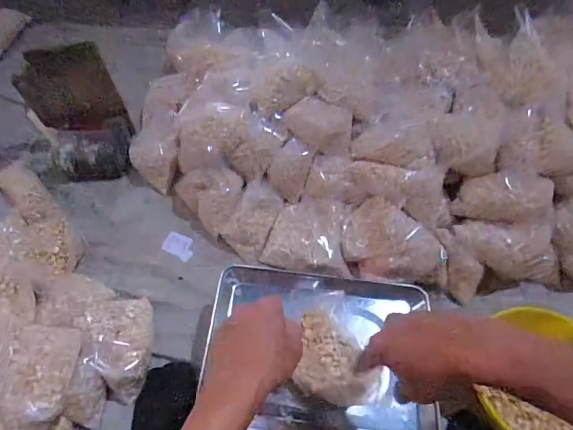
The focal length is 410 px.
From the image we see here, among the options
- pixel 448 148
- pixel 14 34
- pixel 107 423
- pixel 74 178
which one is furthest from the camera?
pixel 14 34

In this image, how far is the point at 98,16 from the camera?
1112 mm

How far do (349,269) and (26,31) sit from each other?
42.32 inches

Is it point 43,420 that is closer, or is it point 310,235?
point 43,420

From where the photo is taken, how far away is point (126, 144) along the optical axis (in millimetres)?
841

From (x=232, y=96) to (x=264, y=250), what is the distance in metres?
0.304

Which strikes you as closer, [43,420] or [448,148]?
[43,420]

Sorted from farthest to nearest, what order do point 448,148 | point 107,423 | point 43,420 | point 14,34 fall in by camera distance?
point 14,34 → point 448,148 → point 107,423 → point 43,420

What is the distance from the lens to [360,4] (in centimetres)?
89.5

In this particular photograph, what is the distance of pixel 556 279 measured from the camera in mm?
747

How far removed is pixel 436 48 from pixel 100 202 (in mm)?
750

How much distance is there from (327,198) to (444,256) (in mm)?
225

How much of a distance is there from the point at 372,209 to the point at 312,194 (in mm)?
119

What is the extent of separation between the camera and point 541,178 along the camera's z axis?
0.679 metres

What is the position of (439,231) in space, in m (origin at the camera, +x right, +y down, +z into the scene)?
(0.260, 0.028, 0.721)

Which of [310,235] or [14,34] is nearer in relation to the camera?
[310,235]

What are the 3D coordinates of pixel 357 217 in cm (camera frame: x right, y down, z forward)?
(12.6, 0.5, 74.8)

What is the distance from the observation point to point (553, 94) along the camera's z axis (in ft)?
2.224

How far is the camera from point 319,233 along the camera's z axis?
0.774 m

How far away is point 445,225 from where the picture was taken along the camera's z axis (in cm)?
72.3

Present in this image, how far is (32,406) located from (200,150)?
48.5 cm

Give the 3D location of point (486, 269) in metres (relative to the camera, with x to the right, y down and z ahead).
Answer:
(0.337, 0.092, 0.720)

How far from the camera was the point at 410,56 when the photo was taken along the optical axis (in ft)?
2.760
